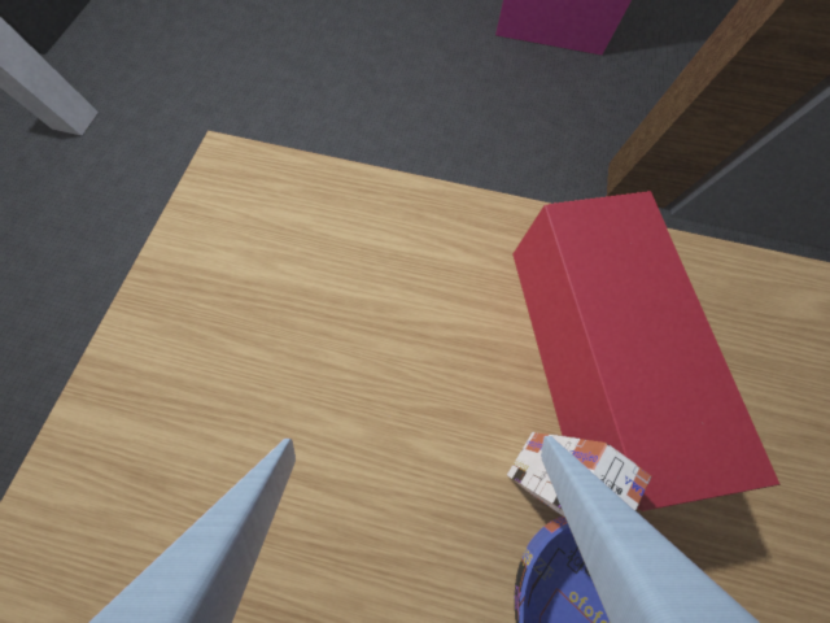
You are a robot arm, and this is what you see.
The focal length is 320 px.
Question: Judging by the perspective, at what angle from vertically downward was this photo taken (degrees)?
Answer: 18°

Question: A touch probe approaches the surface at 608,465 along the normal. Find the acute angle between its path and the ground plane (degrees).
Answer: 90°

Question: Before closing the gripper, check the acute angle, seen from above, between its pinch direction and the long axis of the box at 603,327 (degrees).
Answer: 82°

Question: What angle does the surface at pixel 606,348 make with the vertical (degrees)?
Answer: 90°

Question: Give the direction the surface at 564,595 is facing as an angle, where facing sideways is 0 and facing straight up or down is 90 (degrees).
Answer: 90°

